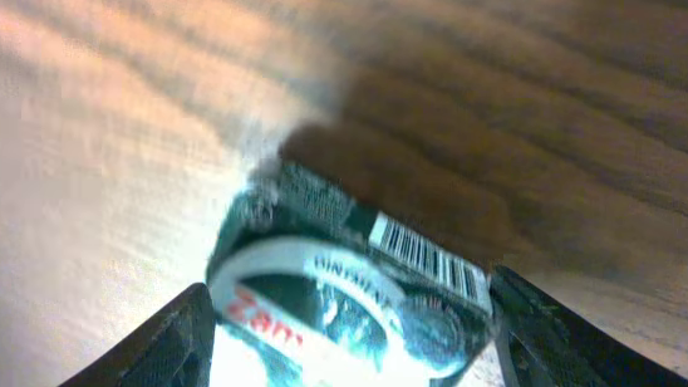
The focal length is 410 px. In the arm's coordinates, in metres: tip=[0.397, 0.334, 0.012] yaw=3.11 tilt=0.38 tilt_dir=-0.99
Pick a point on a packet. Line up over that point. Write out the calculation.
Packet: at (343, 302)
Spot straight below the gripper: (338, 310)
Gap right in the image ≈ 0.004 m
Gap up in the image ≈ 0.008 m
Image right, in the arm's axes = (cos(yaw), sin(yaw)) = (cos(3.11), sin(3.11)) = (-1.000, 0.032)
Image up, in the arm's axes = (-sin(yaw), cos(yaw)) = (-0.032, -1.000)
Move = gap right × image right + gap up × image up = 0.004 × (-1.000, 0.032) + 0.008 × (-0.032, -1.000) = (-0.004, -0.008) m
Target = tip + move = (0.397, 0.334) + (-0.004, -0.008) = (0.393, 0.326) m
Distance to move = √((-0.004)² + (-0.008)²) = 0.009 m
Lined up before moving (within 0.02 m)? 0.009 < 0.02, so yes
